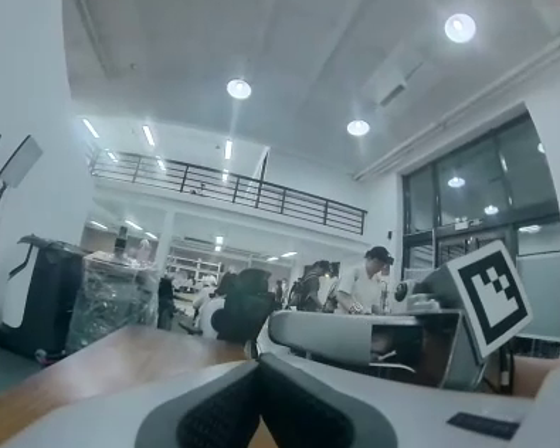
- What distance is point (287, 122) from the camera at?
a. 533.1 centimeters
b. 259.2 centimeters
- a.
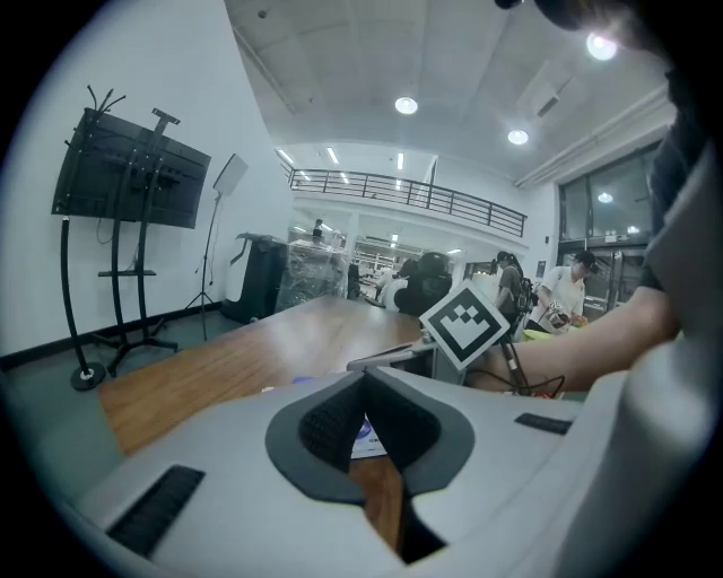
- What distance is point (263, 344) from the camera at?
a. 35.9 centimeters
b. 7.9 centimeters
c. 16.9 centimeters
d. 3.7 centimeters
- a.
